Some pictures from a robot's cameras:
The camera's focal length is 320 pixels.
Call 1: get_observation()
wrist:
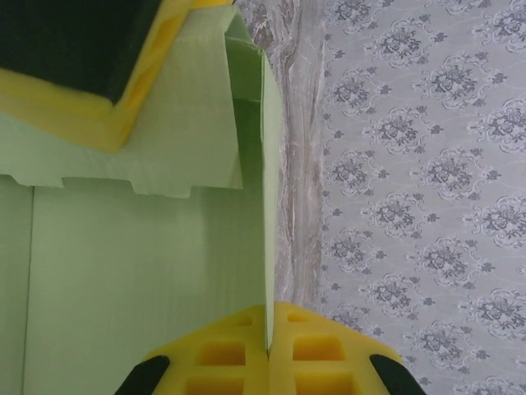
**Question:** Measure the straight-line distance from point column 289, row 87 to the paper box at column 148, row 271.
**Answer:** around 27.1 cm

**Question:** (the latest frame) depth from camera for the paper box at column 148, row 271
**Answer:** around 13.8 cm

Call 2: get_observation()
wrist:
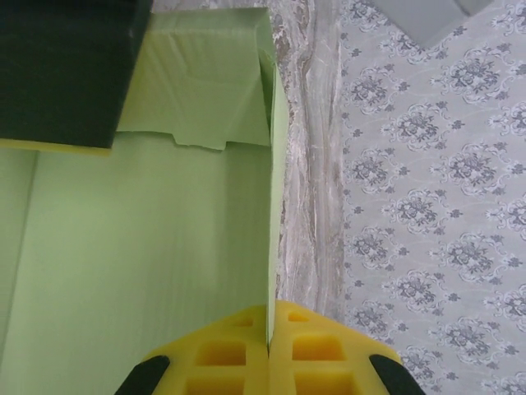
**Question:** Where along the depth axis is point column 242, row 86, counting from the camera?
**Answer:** around 9.6 cm

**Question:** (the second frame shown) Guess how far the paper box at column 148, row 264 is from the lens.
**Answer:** around 13.0 cm

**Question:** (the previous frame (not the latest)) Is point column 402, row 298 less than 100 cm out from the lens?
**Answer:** yes

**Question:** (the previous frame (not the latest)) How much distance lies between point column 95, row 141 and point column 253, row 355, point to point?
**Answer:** around 5.7 cm

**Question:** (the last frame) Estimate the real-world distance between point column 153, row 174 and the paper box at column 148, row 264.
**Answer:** around 3.7 cm

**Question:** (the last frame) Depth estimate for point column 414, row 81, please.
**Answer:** around 43.3 cm

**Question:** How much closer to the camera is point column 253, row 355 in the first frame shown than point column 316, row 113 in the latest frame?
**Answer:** 31.6 cm

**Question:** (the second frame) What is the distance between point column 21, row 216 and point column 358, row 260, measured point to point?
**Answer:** around 45.6 cm

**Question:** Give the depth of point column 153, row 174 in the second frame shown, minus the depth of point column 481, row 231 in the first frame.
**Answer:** -27.3 cm

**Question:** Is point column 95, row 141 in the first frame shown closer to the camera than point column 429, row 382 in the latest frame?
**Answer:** yes

